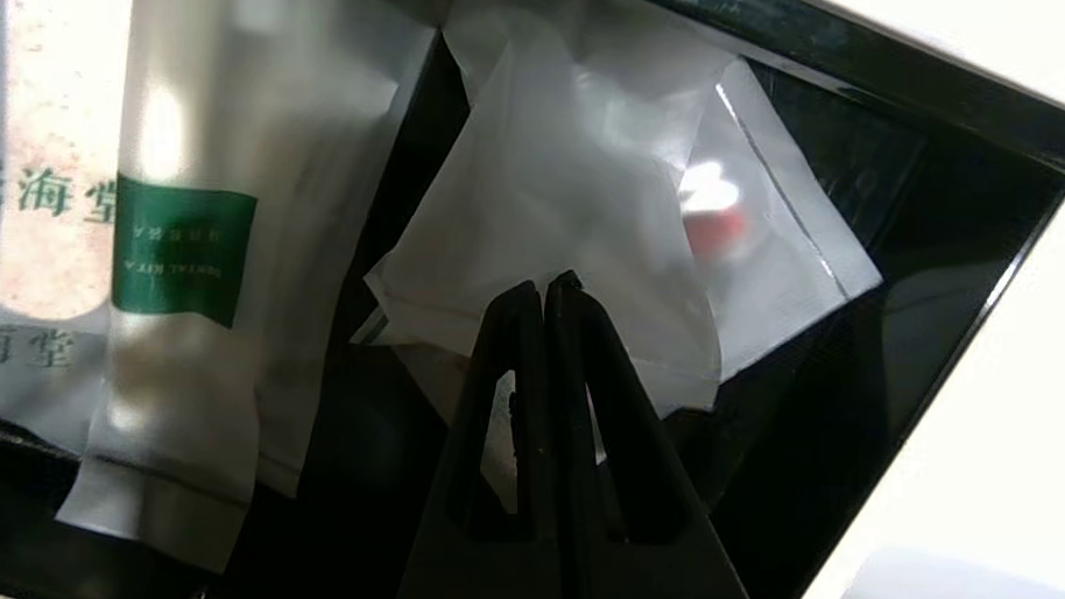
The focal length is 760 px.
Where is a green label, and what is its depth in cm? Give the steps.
Pixel: (184, 249)
Endpoints: (114, 242), (245, 262)
Size in pixels = √((245 - 114)² + (262 - 242)²) = 133 px
Actual size ≈ 2.5 cm
Distance from the camera = focal length × actual size / size in pixels = 760 × 2.5 / 133 = 14.3 cm
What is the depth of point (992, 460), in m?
0.206
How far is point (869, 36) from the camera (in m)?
0.105
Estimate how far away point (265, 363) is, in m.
0.163
